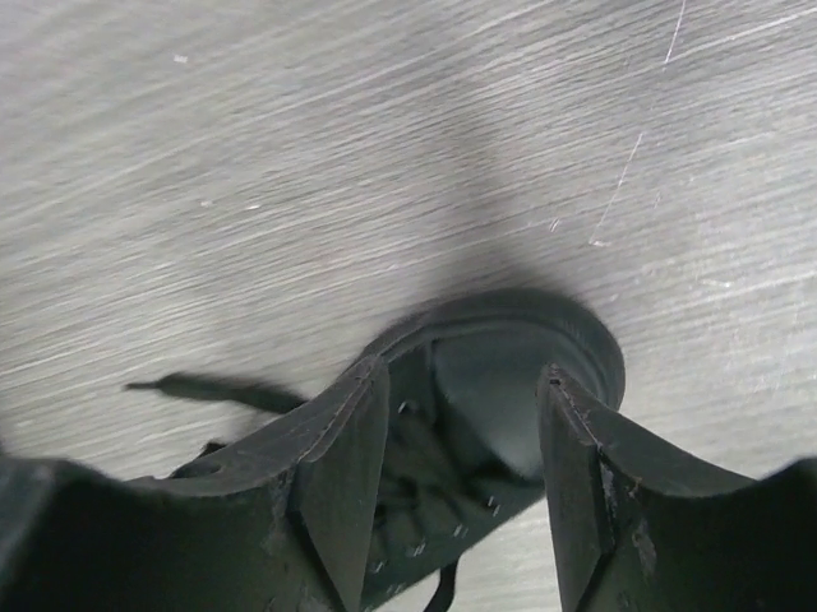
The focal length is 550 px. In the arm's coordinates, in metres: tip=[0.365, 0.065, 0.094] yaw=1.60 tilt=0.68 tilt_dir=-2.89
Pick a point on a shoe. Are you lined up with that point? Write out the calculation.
Shoe: pixel (466, 353)
Going straight down, the gripper lands at: (489, 321)
Error right in the image ≈ -0.007 m
Error up in the image ≈ -0.011 m
Image right, in the arm's axes = (cos(yaw), sin(yaw)) = (cos(1.60), sin(1.60)) = (-0.029, 1.000)
Image up, in the arm's axes = (-sin(yaw), cos(yaw)) = (-1.000, -0.029)
Move = error right × image right + error up × image up = -0.007 × (-0.029, 1.000) + (-0.011) × (-1.000, -0.029) = (0.011, -0.007) m
Goal = tip + move = (0.365, 0.065) + (0.011, -0.007) = (0.376, 0.058) m
Distance to move = √(0.011² + (-0.007)²) = 0.013 m
Lined up (within 0.02 m)? 0.013 < 0.02, so yes
